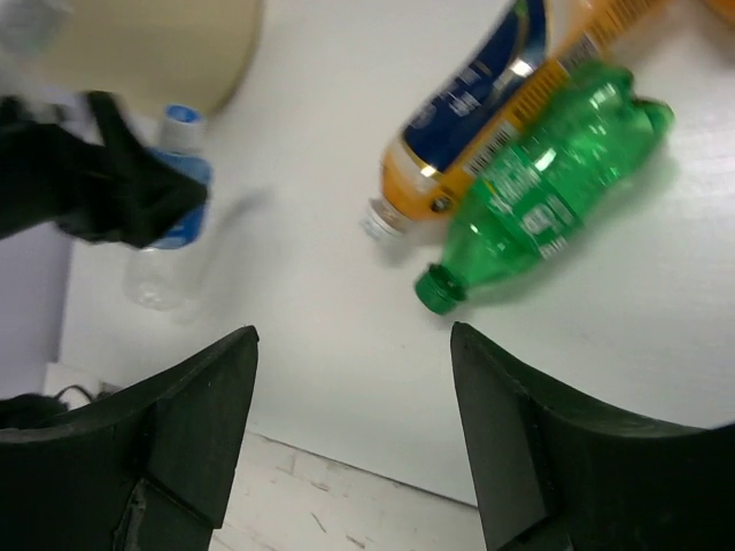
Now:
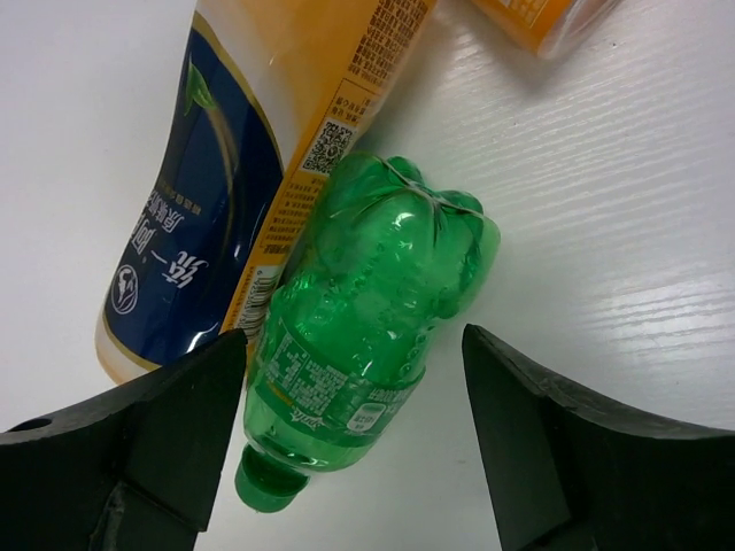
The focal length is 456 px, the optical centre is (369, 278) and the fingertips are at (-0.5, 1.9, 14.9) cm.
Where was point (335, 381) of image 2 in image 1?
[531, 181]
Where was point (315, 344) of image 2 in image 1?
[526, 155]
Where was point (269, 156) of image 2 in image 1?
[542, 47]
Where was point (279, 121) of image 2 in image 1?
[557, 25]
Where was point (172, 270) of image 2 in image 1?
[460, 105]
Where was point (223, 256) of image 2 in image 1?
[492, 106]
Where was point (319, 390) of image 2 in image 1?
[519, 186]
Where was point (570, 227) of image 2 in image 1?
out of view
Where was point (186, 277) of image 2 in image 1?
[466, 111]
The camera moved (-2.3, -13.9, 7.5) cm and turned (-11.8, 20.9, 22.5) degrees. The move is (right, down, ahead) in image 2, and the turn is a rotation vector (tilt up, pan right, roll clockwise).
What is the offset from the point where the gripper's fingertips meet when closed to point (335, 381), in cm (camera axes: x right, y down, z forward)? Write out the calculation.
In image 1: (531, 181)
Lens distortion: small
Corrected for the turn = (531, 181) rotated by (11.8, -20.9, -22.5) degrees = (298, 60)
Parallax in y = 60 - 381 = -321 px
Pixels from centre = 60 - 278 = -218 px
Depth = (focal length * move down - pixels from centre * move ahead) / parallax = (456 * (-13.9) - (-218) * 7.5) / (-321) = (-6338.4 - (-1635)) / (-321) = -4703.4 / (-321) = 14.7 cm
Right of the camera = (x - centre x) * depth / focal length = (335 - 369) * 14.7 / 456 = -1.1 cm
Down from the camera = (y - centre y) * depth / focal length = (381 - 278) * 14.7 / 456 = 3.3 cm
From the fingertips = (right, down, depth) - fingertips = (-1.1, 3.3, 14.7) - (-0.5, 1.9, 14.9) = (-0.6, 1.4, -0.2) cm
Would the fingertips close on that exact spot? yes
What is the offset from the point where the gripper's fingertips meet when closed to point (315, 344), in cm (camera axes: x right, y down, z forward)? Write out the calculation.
In image 1: (526, 155)
Lens distortion: small
Corrected for the turn = (526, 155) rotated by (11.8, -20.9, -22.5) degrees = (283, 33)
Parallax in y = 33 - 344 = -311 px
Pixels from centre = 33 - 278 = -245 px
Depth = (focal length * move down - pixels from centre * move ahead) / parallax = (456 * (-13.9) - (-245) * 7.5) / (-311) = (-6338.4 - (-1837.5)) / (-311) = -4500.9 / (-311) = 14.5 cm
Right of the camera = (x - centre x) * depth / focal length = (315 - 369) * 14.5 / 456 = -1.7 cm
Down from the camera = (y - centre y) * depth / focal length = (344 - 278) * 14.5 / 456 = 2.1 cm
From the fingertips = (right, down, depth) - fingertips = (-1.7, 2.1, 14.5) - (-0.5, 1.9, 14.9) = (-1.2, 0.2, -0.4) cm
Would the fingertips close on that exact spot? yes
